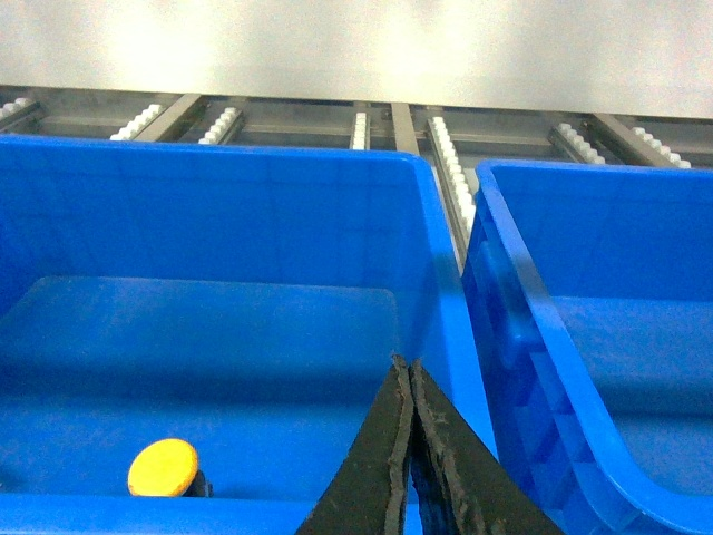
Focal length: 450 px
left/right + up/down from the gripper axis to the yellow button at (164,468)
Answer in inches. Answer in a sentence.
In the end effector's frame, pointing the fingers straight at the yellow button at (164,468) calls for a shift of 4.9 inches left and 6.0 inches down.

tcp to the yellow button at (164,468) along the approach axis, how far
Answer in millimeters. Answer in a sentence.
To be level with the yellow button at (164,468), the gripper must still advance 90 millimeters.

